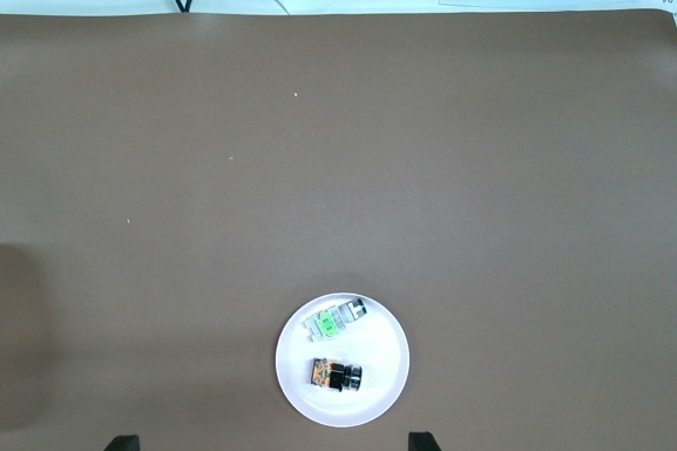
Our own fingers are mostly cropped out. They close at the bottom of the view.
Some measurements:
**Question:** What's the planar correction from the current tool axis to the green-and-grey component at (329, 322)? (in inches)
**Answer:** To center the green-and-grey component at (329, 322) on the tool axis, the gripper moves 1.9 inches right and 2.1 inches down.

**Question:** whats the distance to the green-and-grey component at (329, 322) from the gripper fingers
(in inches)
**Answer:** From the fingertips, the distance to the green-and-grey component at (329, 322) comes to 17.6 inches.

